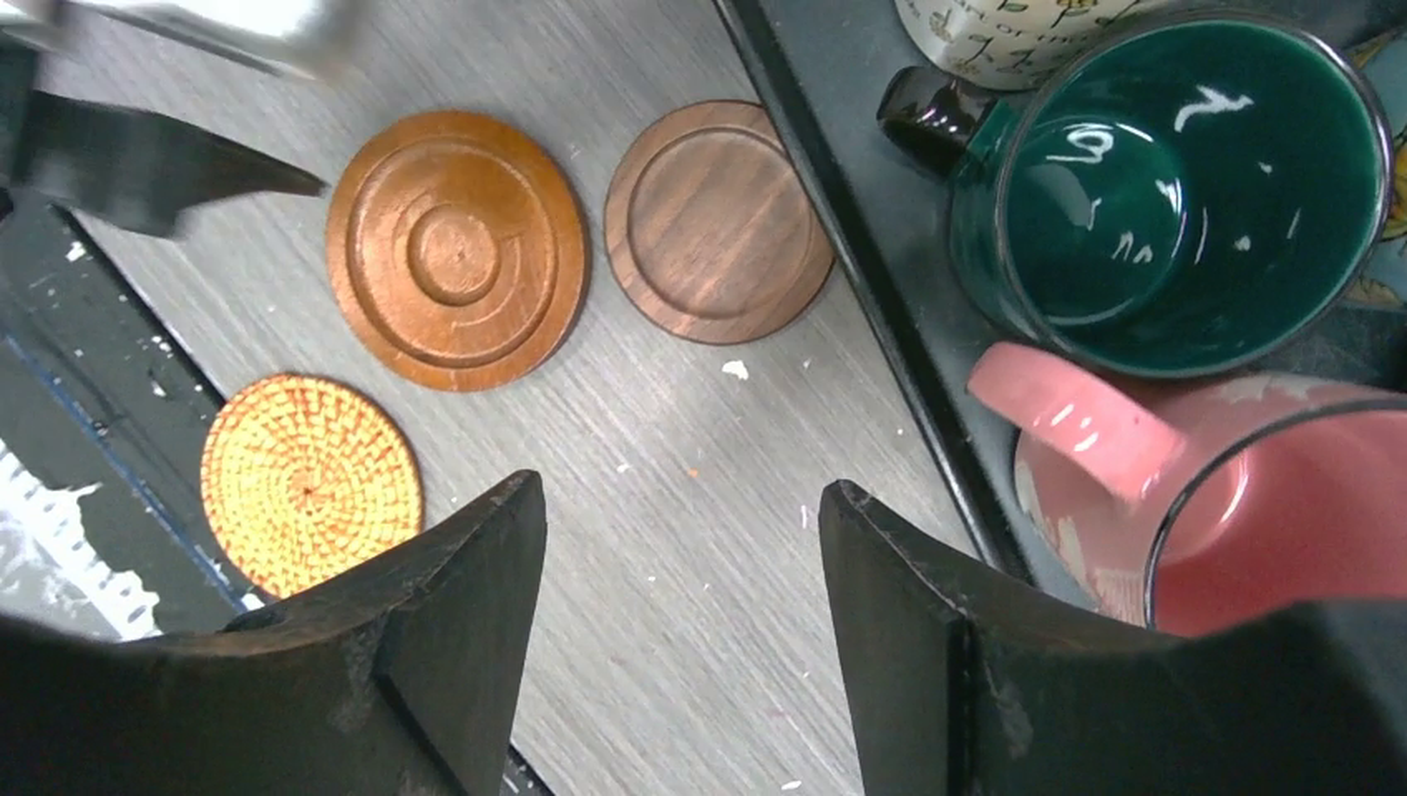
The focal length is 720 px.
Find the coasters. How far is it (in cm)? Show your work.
Location: (717, 219)
Edge pixels: (655, 123), (760, 337)
Size in pixels = √((760 − 655)² + (337 − 123)²) = 238 px
Physical size ≈ 9.0 cm
Distance from the camera = focal length × physical size ÷ size in pixels = 720 × 9.0 ÷ 238 = 27.2 cm
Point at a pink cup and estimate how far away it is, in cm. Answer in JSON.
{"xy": [1295, 514], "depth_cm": 23.2}
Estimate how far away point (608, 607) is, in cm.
31.3
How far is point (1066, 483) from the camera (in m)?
0.209
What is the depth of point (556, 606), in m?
0.316
